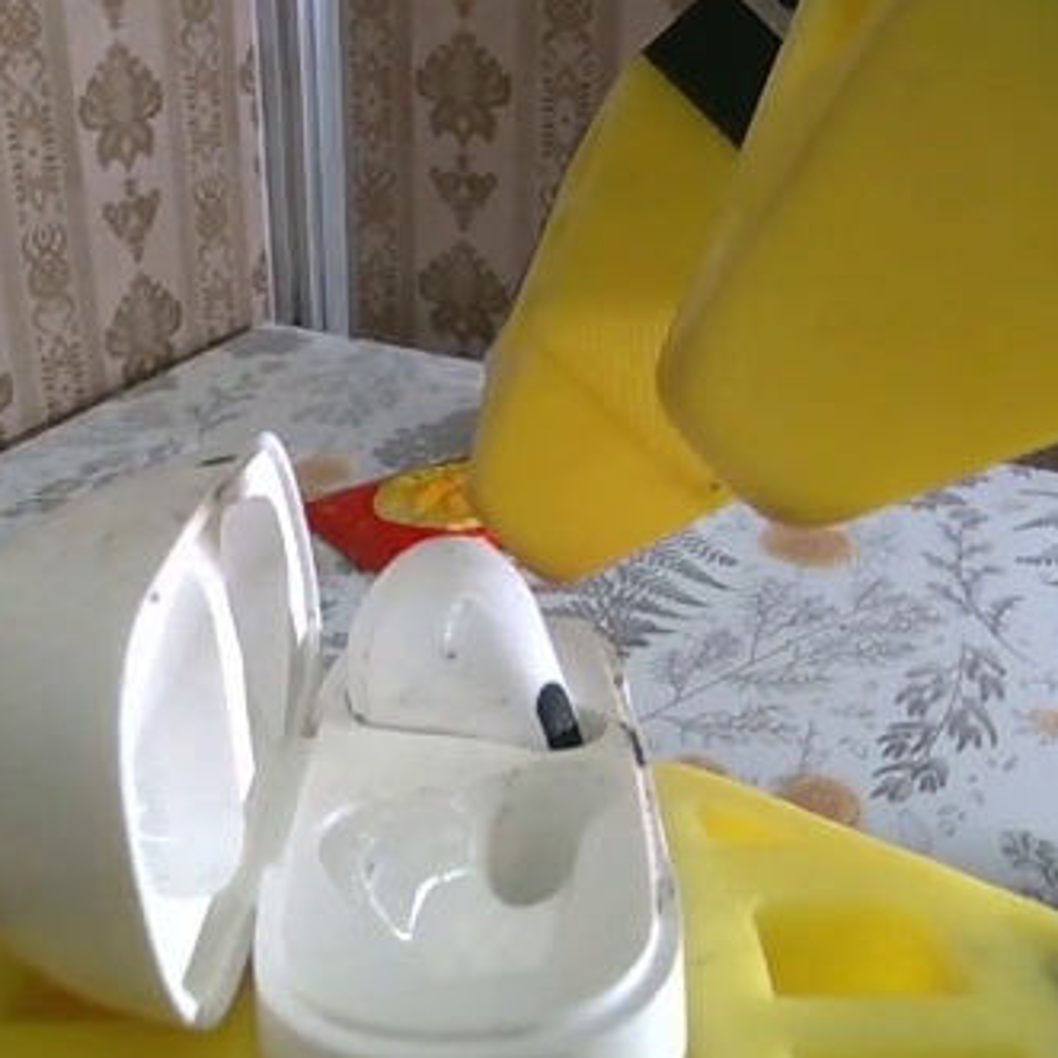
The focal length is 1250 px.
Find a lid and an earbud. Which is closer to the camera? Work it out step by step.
Lid: at (119, 672), depth ~ 5.5 cm
Earbud: at (455, 656), depth ~ 7.6 cm
Depths: 5.5 < 7.6
Answer: lid
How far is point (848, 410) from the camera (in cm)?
7.6
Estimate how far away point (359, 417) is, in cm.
69.7
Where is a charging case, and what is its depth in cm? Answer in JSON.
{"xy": [164, 807], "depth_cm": 5.7}
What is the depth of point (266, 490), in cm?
8.3
